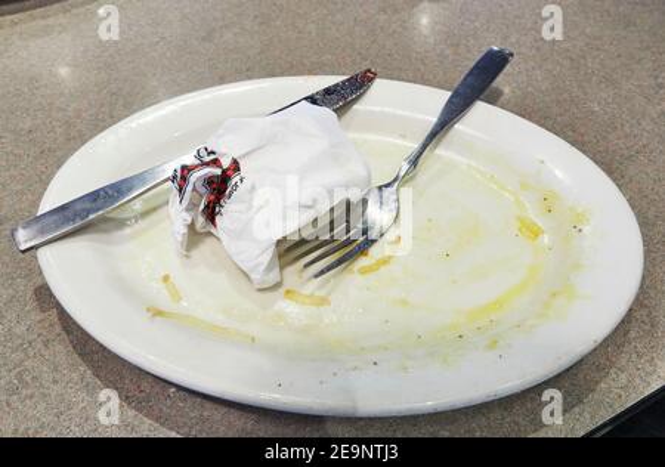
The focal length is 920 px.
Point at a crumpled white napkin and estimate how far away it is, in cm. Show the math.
Location: (265, 183)
Edges: (175, 237), (346, 136)
Size in the image = √((346 − 175)² + (237 − 136)²) = 199 px
True size ≈ 9.7 cm
Depth = focal length × true size ÷ size in the image = 920 × 9.7 ÷ 199 = 44.8 cm
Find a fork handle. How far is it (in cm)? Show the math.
Location: (460, 102)
Edges: (393, 182), (504, 49)
Size in the image = √((504 − 393)² + (182 − 49)²) = 173 px
True size ≈ 10.1 cm
Depth = focal length × true size ÷ size in the image = 920 × 10.1 ÷ 173 = 53.7 cm
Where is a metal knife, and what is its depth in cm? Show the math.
Location: (154, 176)
Edges: (15, 241), (376, 76)
Size in the image = √((376 − 15)² + (241 − 76)²) = 397 px
True size ≈ 19.5 cm
Depth = focal length × true size ÷ size in the image = 920 × 19.5 ÷ 397 = 45.2 cm
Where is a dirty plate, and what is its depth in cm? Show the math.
Location: (393, 308)
Edges: (43, 268), (642, 263)
Size in the image = √((642 − 43)² + (268 − 263)²) = 599 px
True size ≈ 28.5 cm
Depth = focal length × true size ÷ size in the image = 920 × 28.5 ÷ 599 = 43.8 cm
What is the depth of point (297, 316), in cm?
42.8
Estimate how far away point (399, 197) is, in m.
0.49
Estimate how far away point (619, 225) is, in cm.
44.6
